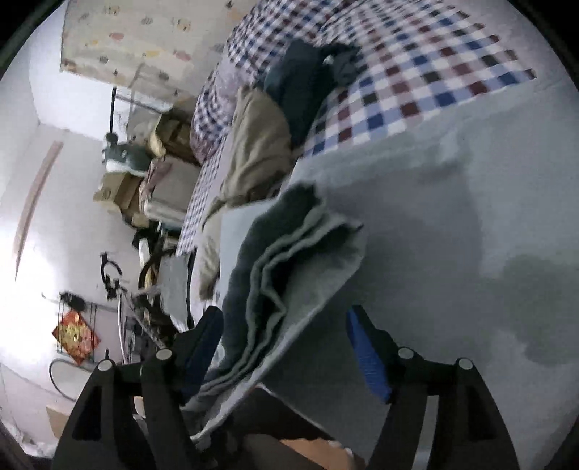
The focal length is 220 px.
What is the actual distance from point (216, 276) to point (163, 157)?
4.397 ft

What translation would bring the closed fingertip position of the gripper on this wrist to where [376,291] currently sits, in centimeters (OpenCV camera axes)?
(7.4, -0.2, 4.4)

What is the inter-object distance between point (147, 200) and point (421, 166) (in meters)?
1.53

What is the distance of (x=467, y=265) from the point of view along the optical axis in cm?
12.0

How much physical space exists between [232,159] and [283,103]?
133 millimetres

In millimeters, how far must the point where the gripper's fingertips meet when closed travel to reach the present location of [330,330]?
88

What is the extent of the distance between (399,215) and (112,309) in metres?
2.26

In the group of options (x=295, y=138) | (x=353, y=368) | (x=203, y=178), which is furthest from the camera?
(x=203, y=178)

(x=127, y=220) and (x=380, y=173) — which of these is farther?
(x=127, y=220)

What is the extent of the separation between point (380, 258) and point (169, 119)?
178.5 centimetres

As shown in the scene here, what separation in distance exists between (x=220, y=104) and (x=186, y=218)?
1.879 ft

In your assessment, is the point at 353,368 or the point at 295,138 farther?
the point at 295,138

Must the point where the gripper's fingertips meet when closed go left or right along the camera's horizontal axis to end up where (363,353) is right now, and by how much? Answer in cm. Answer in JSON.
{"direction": "right", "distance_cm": 3.3}

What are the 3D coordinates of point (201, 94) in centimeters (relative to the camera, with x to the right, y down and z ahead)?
(-43.9, -81.7, 89.0)

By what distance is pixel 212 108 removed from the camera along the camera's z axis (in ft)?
2.79

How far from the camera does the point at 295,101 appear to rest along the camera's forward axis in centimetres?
31.5

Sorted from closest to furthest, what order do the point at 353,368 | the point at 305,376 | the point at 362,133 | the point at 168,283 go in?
the point at 353,368 → the point at 305,376 → the point at 362,133 → the point at 168,283

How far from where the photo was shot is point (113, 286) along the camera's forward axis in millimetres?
1346

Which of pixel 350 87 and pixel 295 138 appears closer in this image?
pixel 350 87

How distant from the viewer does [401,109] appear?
20.6 centimetres

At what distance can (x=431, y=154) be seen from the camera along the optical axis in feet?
0.49

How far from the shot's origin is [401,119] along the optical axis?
0.670ft

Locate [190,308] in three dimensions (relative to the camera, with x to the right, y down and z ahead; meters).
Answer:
(-0.283, 0.173, 0.605)

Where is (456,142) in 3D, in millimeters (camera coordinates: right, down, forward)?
(147, -93, 132)

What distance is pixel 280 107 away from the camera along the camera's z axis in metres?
0.32

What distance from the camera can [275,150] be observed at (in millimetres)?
332

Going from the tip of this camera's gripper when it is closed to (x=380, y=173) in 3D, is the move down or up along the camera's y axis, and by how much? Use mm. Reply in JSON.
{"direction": "up", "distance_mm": 106}
